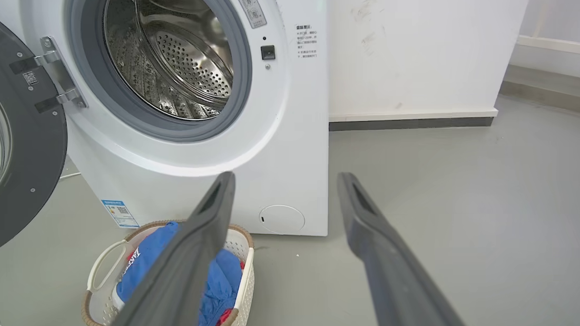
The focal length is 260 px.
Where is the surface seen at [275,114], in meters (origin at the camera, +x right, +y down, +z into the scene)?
(-0.029, -0.092, 0.497)

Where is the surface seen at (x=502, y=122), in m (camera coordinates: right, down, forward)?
(0.896, -0.169, 1.109)

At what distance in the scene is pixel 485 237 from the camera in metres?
0.676

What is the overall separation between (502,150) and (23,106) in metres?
1.354

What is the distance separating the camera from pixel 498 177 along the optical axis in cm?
85.1

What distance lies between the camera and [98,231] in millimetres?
801

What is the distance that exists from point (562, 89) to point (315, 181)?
143.2 centimetres

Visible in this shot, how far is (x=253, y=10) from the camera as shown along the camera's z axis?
0.398 metres

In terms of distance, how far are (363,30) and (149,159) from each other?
814 mm

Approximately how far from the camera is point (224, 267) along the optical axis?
547 mm

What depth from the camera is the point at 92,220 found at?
84.4 centimetres

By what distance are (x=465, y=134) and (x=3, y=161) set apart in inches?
54.06

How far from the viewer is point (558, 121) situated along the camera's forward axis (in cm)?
107.8

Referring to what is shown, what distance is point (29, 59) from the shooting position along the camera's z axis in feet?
1.416

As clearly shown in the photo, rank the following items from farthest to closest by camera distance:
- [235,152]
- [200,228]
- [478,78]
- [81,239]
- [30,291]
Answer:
[478,78] > [81,239] > [30,291] > [235,152] > [200,228]

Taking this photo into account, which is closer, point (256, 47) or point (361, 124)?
point (256, 47)

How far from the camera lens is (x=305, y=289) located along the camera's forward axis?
0.604 metres

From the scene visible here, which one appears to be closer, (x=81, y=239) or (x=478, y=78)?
(x=81, y=239)

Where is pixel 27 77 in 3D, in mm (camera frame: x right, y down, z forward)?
(-468, -153, 433)

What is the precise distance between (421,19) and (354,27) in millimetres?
222

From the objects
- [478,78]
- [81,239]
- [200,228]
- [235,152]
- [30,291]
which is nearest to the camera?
[200,228]

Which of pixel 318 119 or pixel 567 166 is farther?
pixel 567 166

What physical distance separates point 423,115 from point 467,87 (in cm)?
17.9
